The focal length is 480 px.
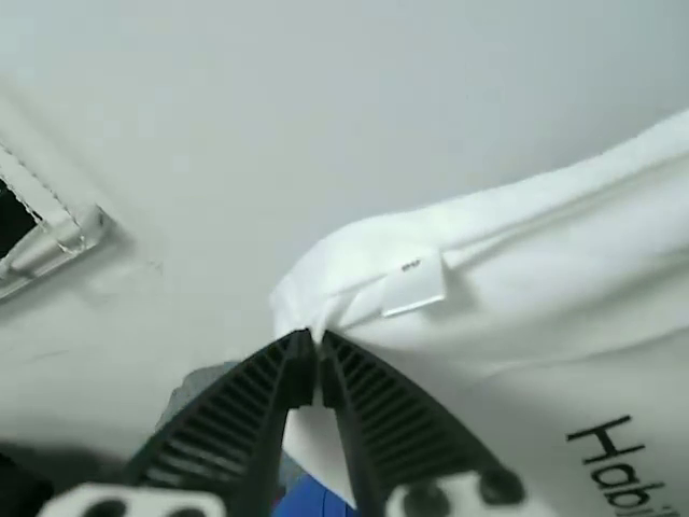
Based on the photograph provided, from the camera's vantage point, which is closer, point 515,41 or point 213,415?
point 213,415

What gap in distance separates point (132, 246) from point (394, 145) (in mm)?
311

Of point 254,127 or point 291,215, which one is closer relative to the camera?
point 254,127

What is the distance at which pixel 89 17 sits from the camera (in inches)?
16.32

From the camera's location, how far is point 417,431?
0.09m

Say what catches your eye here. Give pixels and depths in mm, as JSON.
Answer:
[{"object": "light-coloured rail-like fitting", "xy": [59, 237], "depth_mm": 509}]

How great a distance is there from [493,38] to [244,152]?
251 mm

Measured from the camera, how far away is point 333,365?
12.0 cm

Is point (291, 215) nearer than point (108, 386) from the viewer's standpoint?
Yes

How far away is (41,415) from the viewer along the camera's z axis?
0.73m

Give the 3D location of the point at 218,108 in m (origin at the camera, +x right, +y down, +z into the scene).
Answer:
(-0.117, -0.142, 0.459)

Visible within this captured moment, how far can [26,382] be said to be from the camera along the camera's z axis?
27.09 inches

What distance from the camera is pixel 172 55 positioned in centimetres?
43.3

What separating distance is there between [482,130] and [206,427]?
44.4 cm

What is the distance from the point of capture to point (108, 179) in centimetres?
49.8

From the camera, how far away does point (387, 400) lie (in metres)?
0.10

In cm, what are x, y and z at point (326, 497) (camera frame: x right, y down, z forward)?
(-1.2, 18.6, 38.1)

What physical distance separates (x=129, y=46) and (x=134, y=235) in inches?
7.86
